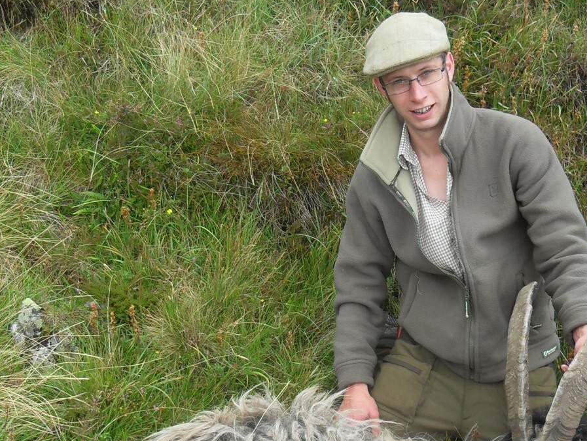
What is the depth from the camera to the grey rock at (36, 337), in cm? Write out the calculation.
Edge pixels: (21, 302), (74, 347)
Real span across the line of sight ≈ 31.6 cm
Span in the image = √((74 − 21)² + (347 − 302)²) = 70 px
Focal length ≈ 950 px
Distance = focal length × real span ÷ span in the image = 950 × 31.6 ÷ 70 = 428.9 cm
